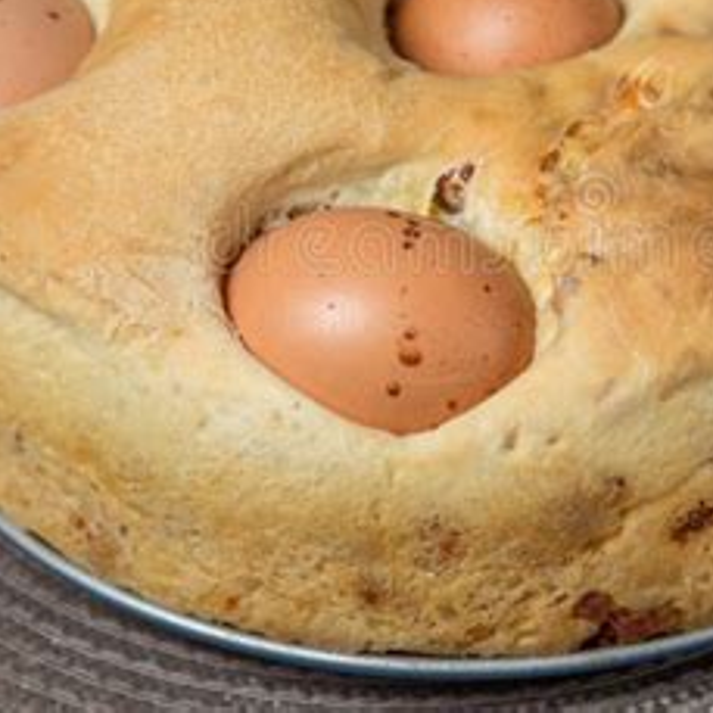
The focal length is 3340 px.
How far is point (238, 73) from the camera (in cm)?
59.8
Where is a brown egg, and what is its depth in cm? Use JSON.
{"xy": [384, 316], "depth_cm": 56.4}
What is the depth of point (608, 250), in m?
0.58
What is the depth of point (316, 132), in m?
0.59
